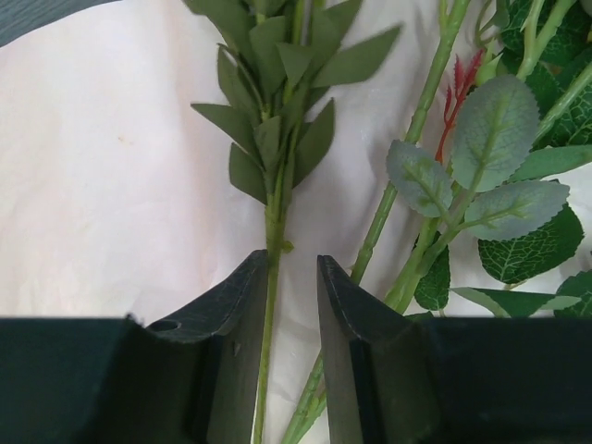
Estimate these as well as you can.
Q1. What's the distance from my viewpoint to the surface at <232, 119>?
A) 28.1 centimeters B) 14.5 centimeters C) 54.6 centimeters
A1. B

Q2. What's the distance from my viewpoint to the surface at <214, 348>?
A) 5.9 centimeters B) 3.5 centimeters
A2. A

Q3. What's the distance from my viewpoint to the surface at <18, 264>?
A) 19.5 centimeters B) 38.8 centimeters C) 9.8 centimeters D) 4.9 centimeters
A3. A

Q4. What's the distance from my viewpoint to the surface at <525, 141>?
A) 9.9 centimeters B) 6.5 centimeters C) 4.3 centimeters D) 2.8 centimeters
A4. A

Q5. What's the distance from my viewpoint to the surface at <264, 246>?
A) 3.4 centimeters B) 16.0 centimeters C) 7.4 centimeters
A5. B

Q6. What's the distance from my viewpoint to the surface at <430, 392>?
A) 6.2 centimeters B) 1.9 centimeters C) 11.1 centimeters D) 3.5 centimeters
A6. D

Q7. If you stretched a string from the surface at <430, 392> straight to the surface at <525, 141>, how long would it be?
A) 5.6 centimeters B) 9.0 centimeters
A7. B

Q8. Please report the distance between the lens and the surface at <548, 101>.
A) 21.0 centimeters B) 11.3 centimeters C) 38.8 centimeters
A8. B

